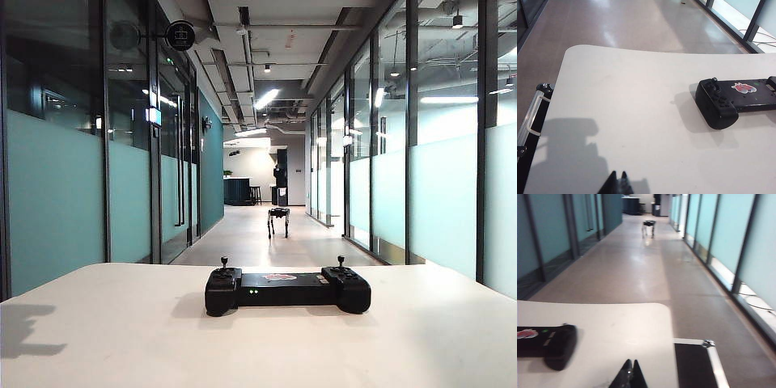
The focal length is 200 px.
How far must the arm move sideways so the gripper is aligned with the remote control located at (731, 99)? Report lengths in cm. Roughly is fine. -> Looks like 19 centimeters to the right.
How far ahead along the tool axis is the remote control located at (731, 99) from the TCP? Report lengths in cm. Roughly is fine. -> 28 centimeters.
